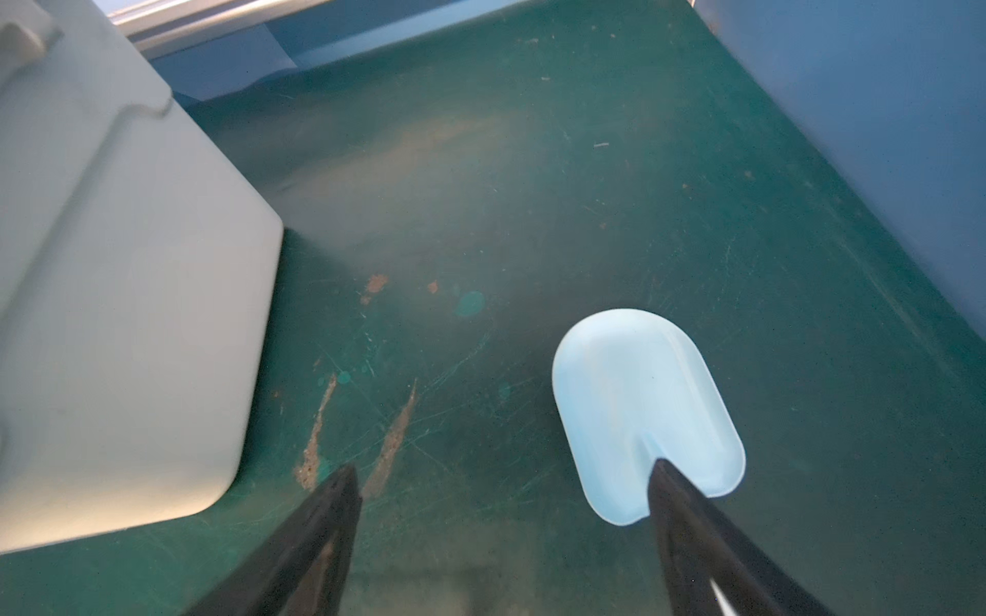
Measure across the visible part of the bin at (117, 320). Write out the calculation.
True span: about 20.3 cm
Edge pixels: (141, 56), (141, 524)
Span in pixels = 524 - 56 = 468 px
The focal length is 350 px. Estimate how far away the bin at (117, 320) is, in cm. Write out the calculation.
Distance from the camera = focal length * true span / span in pixels = 350 * 20.3 / 468 = 15.2 cm
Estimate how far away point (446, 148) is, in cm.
28.0
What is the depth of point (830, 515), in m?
0.14
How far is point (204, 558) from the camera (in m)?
0.18
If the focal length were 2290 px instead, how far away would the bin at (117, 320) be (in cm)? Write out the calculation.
Distance from the camera = focal length * true span / span in pixels = 2290 * 20.3 / 468 = 99.3 cm
